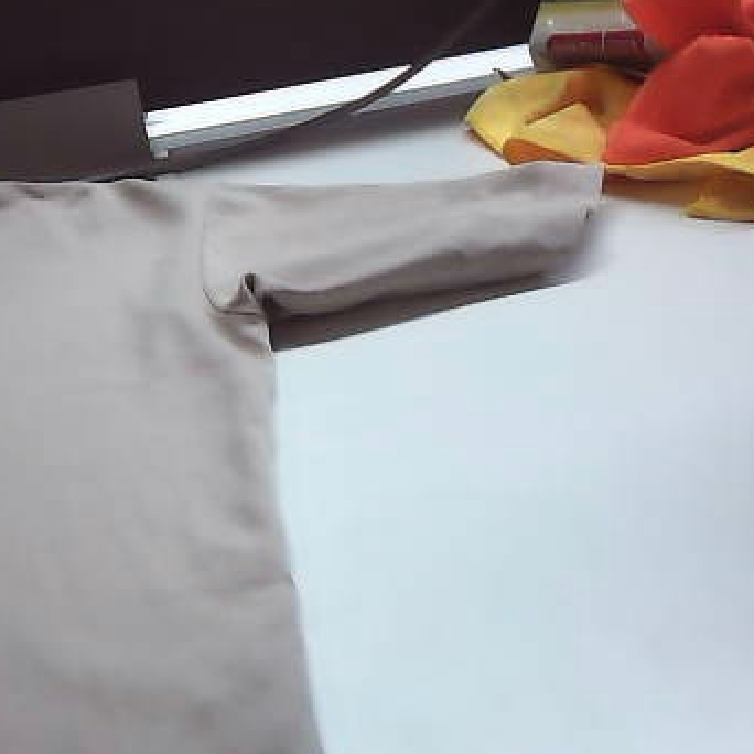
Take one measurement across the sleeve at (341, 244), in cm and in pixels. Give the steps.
Actual size ~ 21.1 cm
Edges: (204, 254), (582, 228)
Size in pixels = sqrt((582 - 204)**2 + (254 - 228)**2) = 379 px
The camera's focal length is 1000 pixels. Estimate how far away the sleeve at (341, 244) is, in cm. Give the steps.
Distance from the camera = focal length * actual size / size in pixels = 1000 * 21.1 / 379 = 55.7 cm
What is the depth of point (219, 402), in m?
0.452
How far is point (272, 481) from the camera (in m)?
0.400
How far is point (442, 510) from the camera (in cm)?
36.9
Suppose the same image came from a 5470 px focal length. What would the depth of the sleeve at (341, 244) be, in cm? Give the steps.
Distance from the camera = focal length * actual size / size in pixels = 5470 * 21.1 / 379 = 304.5 cm
